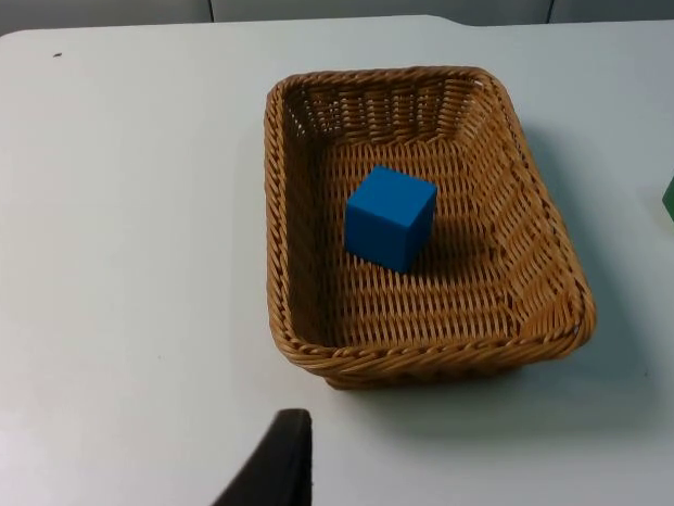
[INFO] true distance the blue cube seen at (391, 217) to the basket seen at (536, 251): 10 cm
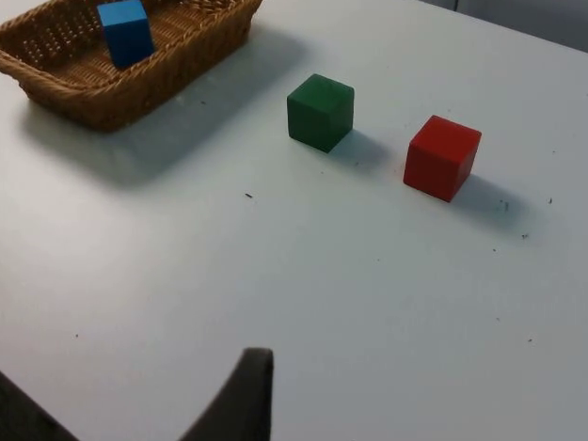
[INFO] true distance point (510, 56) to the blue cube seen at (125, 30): 45 cm
